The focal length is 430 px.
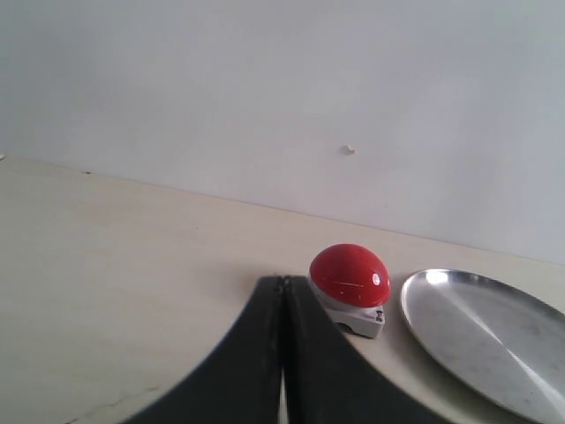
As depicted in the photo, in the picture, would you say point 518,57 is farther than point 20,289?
Yes

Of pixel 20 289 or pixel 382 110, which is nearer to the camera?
pixel 20 289

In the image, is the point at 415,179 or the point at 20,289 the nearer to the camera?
the point at 20,289

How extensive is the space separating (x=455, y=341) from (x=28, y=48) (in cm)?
62.7

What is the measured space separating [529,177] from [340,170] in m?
0.277

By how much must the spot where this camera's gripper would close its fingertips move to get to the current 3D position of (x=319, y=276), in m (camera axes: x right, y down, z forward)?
(0.039, 0.056, 0.337)

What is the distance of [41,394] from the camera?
12.57 inches

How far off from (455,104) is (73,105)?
0.521 meters

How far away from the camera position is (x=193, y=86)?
58.5 centimetres

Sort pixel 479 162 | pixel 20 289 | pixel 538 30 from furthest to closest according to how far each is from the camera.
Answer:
pixel 479 162
pixel 538 30
pixel 20 289

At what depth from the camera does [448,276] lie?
1.933 ft

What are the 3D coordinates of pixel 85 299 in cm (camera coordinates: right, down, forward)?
(-18.7, 10.2, 41.9)

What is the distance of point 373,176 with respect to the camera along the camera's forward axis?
25.47 inches

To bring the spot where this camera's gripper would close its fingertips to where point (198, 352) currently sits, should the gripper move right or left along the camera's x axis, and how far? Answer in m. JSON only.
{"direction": "left", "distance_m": 0.075}

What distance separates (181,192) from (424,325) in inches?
15.56

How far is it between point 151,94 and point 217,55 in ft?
0.354

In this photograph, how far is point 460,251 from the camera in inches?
27.61

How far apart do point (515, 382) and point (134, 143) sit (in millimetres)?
549

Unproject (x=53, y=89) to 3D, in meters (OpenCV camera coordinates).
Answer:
(-0.306, -0.138, 0.591)

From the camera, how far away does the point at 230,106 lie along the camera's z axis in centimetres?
59.8

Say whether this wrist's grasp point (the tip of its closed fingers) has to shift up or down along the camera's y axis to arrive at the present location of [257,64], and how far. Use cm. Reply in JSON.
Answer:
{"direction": "up", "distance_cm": 20.0}

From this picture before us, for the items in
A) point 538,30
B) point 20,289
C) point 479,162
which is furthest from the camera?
point 479,162

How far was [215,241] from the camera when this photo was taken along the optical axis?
0.566 meters

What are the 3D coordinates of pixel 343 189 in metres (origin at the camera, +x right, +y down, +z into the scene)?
(0.096, -0.004, 0.660)

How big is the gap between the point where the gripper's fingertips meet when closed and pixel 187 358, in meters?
0.295

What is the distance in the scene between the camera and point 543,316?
1.850ft

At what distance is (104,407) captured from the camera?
1.053ft
